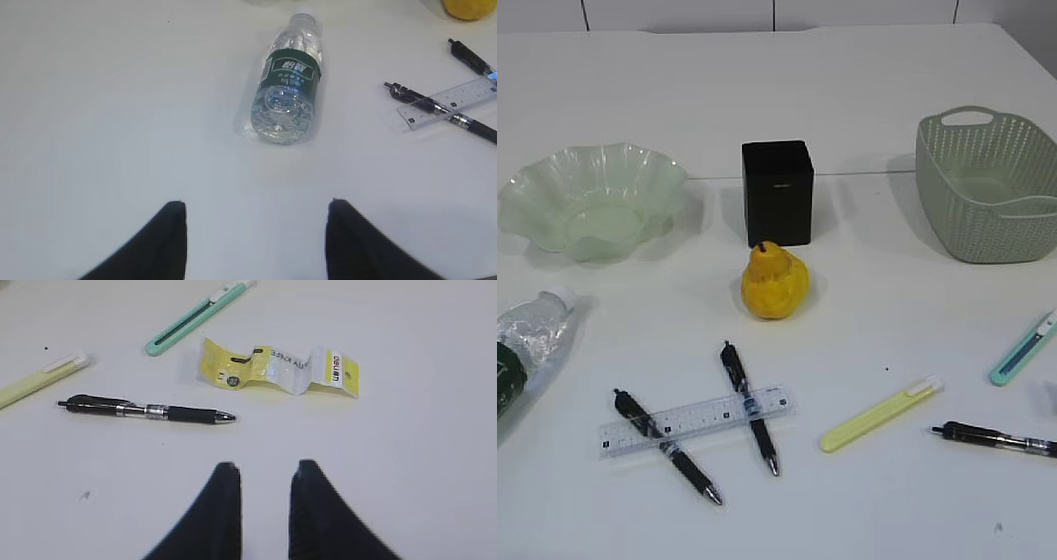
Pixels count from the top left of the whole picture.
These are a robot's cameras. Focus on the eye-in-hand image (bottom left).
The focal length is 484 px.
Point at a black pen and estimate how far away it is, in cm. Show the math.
Pixel: (146, 411)
Opposite edges: (59, 401), (236, 420)
Size in pixels = √((236 - 59)² + (420 - 401)²) = 178 px
True size ≈ 14.6 cm
Depth = focal length · true size / size in pixels = 484 · 14.6 / 178 = 39.7 cm
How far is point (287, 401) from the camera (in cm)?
39.5
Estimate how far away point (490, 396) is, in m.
0.389
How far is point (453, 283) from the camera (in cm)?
46.8
